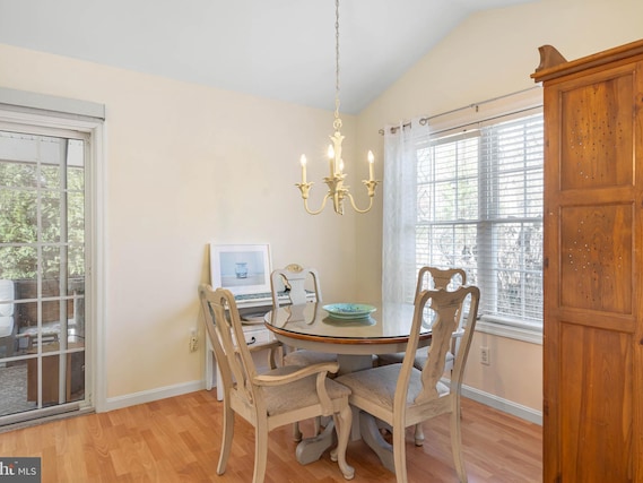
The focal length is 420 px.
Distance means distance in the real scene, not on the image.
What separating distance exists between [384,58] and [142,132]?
2.03m

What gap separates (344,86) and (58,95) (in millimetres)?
2235

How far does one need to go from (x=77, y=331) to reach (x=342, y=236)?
8.06 ft

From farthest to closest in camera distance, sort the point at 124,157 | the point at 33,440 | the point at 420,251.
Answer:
the point at 420,251 → the point at 124,157 → the point at 33,440

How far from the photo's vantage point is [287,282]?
3209 mm

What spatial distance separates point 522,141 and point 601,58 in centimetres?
141

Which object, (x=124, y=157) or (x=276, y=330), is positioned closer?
(x=276, y=330)

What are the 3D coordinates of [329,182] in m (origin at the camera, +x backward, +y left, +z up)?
(-2.32, -0.04, 0.33)

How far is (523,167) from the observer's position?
2838mm

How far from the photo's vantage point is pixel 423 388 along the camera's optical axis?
6.63 feet

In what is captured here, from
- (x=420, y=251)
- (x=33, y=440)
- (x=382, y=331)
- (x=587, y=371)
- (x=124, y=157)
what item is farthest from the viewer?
(x=420, y=251)

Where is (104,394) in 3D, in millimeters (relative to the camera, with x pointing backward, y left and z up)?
(-3003, 1563, -1100)

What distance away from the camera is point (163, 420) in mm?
2875

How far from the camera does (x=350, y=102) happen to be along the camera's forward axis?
4.03 meters

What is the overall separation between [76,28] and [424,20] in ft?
7.91

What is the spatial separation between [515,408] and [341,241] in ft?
7.03

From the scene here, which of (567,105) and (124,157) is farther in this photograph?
(124,157)

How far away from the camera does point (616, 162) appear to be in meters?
1.48

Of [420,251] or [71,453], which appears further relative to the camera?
[420,251]

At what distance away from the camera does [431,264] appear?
11.6ft

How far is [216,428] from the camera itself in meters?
2.75

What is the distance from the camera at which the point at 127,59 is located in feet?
9.74

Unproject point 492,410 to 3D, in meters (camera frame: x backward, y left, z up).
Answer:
(-3.01, -1.24, -1.22)
